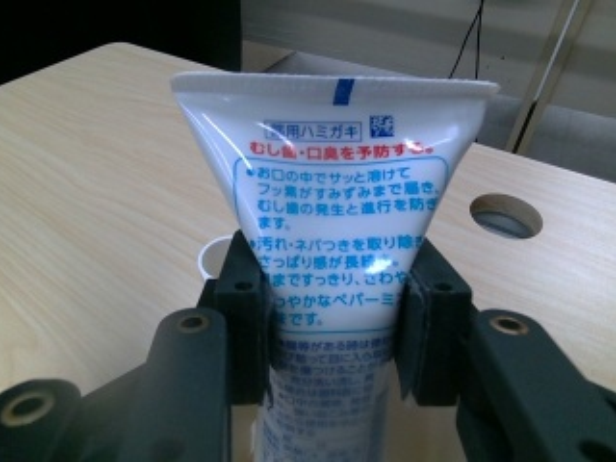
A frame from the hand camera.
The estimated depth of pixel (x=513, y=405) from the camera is 56 millimeters.
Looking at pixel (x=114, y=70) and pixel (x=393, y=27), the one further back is pixel (x=393, y=27).
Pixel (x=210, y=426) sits 50 millimeters from the camera.
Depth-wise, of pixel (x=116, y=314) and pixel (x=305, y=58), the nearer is pixel (x=116, y=314).
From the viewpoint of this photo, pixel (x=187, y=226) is 302 millimeters away.
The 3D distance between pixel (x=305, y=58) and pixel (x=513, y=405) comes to 1687 millimeters.
